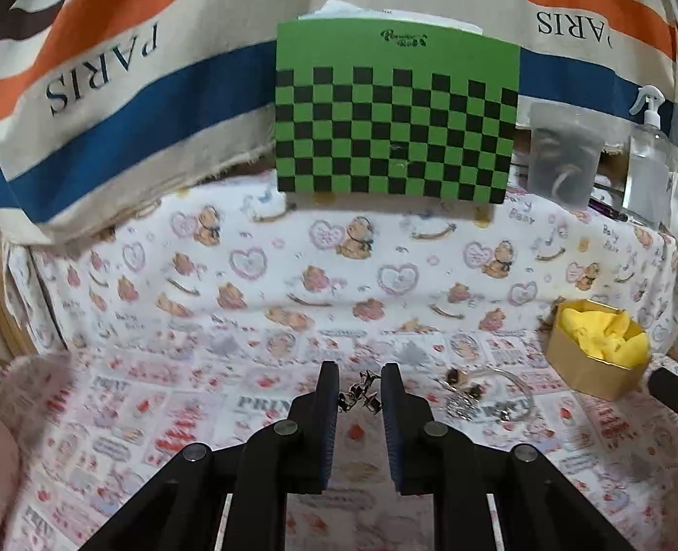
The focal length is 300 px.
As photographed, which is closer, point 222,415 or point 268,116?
point 222,415

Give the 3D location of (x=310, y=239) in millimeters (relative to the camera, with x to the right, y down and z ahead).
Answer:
(-24, -30, 245)

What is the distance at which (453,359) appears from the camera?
9.78 inches

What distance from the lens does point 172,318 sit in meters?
0.294

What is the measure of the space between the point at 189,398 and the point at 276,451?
0.182 m

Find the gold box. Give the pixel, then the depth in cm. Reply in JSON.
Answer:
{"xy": [587, 363], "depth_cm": 18.4}

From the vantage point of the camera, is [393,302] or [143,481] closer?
[143,481]

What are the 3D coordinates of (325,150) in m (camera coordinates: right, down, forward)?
(-0.010, -0.087, 0.194)

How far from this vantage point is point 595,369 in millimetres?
178

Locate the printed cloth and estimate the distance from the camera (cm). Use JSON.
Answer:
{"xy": [163, 407], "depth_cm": 19.2}

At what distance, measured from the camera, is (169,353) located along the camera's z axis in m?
0.255

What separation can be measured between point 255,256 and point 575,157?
1.077 ft

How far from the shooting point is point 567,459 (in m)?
0.135

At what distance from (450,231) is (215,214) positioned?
0.202 metres

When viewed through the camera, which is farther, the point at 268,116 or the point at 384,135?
the point at 268,116

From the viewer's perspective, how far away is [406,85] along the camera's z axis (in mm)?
167

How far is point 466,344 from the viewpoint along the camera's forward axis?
0.866 feet

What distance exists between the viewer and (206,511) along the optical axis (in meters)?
0.048

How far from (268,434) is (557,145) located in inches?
12.89
